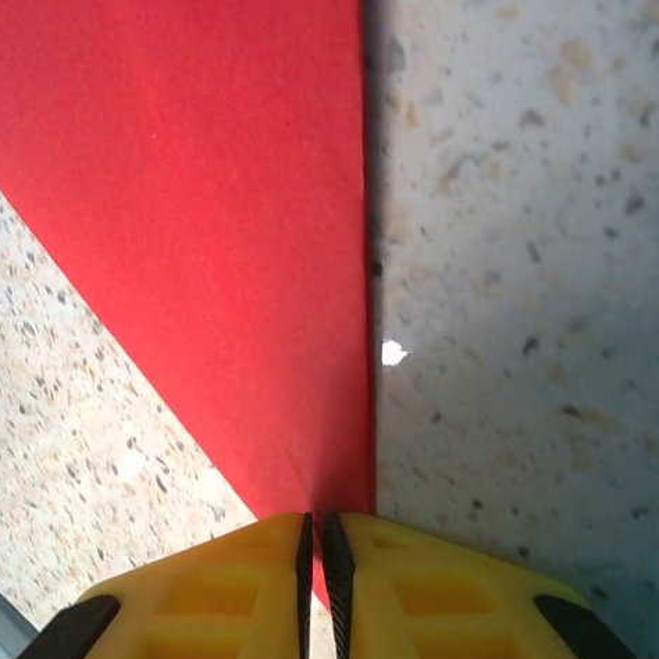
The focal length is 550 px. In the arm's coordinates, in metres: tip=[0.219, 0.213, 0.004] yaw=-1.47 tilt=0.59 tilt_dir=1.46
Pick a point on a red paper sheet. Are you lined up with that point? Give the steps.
Red paper sheet: pixel (173, 142)
Spot straight below the gripper: (324, 541)
Offset right in the image ≈ -0.024 m
Offset up in the image ≈ 0.065 m
Image right, in the arm's axes = (cos(yaw), sin(yaw)) = (cos(-1.47), sin(-1.47)) = (0.101, -0.995)
Image up, in the arm's axes = (-sin(yaw), cos(yaw)) = (0.995, 0.101)
Move = offset right * image right + offset up * image up = -0.024 * (0.101, -0.995) + 0.065 * (0.995, 0.101) = (0.062, 0.030) m
Goal = tip + move = (0.219, 0.213) + (0.062, 0.030) = (0.281, 0.243) m
Distance to move = sqrt(0.062^2 + 0.030^2) = 0.069 m
Lined up (within 0.02 m)? 0.069 >= 0.02, so no
